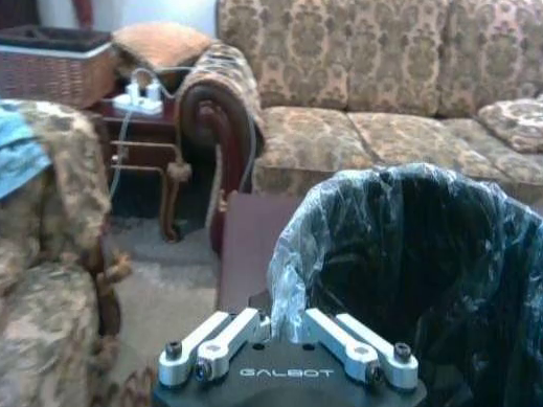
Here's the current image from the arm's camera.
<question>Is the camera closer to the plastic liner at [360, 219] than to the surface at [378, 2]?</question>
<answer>Yes</answer>
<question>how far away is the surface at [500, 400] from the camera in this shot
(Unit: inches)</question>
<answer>Around 10.1 inches.</answer>
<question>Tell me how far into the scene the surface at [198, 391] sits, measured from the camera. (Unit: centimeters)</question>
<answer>The depth is 11.8 centimeters.</answer>
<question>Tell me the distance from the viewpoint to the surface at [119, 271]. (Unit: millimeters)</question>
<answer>1041 millimeters or so.</answer>
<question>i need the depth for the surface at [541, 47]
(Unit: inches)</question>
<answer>75.8 inches or so.</answer>
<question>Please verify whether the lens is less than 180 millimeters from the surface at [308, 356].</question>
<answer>Yes</answer>
